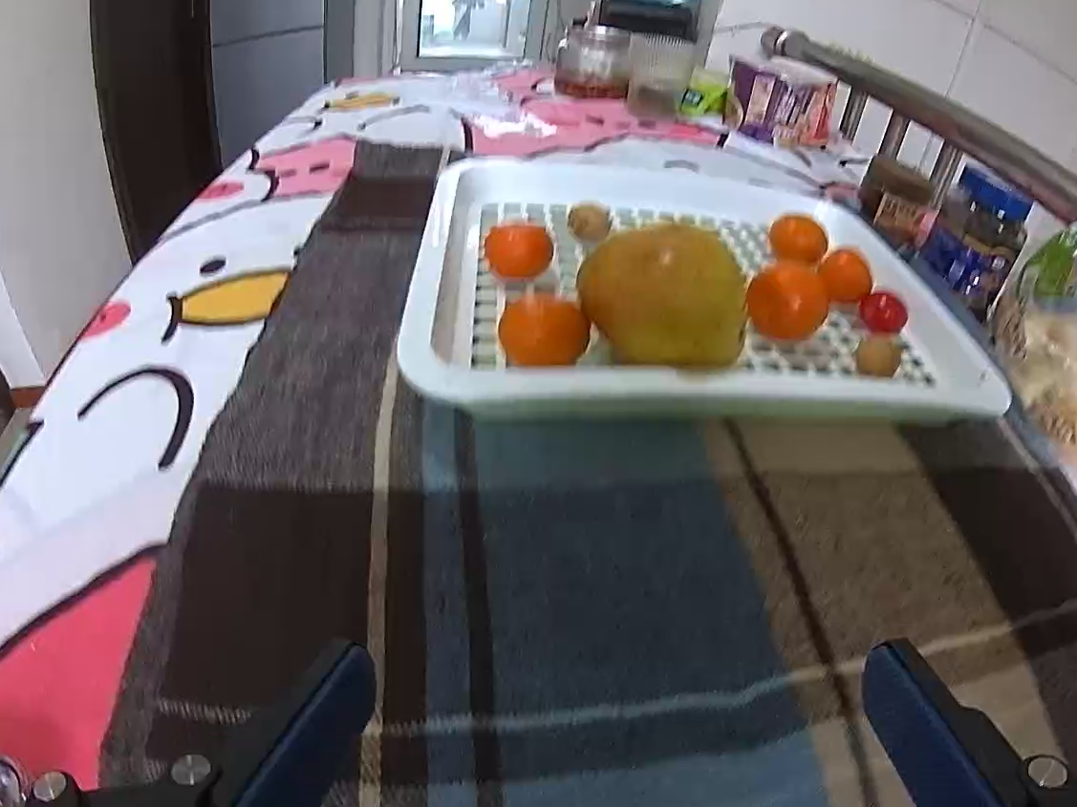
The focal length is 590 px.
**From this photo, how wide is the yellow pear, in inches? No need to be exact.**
3 inches.

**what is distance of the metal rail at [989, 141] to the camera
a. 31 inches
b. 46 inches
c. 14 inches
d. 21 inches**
d

